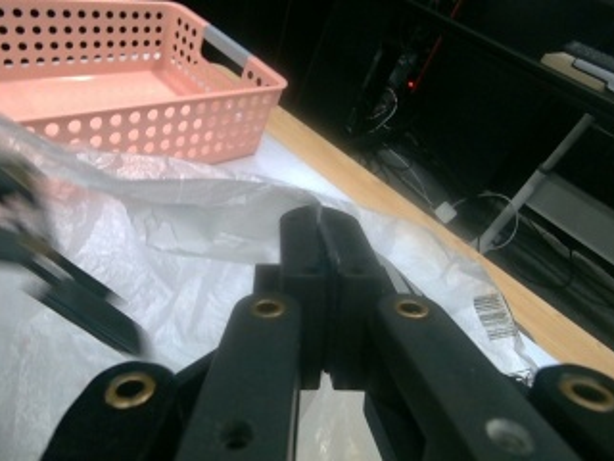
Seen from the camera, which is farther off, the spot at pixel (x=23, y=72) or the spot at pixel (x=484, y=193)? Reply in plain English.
My answer is the spot at pixel (x=484, y=193).
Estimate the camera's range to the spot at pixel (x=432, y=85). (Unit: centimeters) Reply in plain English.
It's about 193.9 cm away.
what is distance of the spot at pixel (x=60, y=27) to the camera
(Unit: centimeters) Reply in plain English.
The camera is 40.9 cm from the spot at pixel (x=60, y=27).
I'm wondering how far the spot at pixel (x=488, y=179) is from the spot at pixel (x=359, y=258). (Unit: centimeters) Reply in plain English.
The distance is about 173.2 cm.
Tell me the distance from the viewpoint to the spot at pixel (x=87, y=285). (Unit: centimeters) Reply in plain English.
The spot at pixel (x=87, y=285) sits about 14.1 cm away.
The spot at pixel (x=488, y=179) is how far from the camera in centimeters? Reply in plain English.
166.1 cm, roughly.
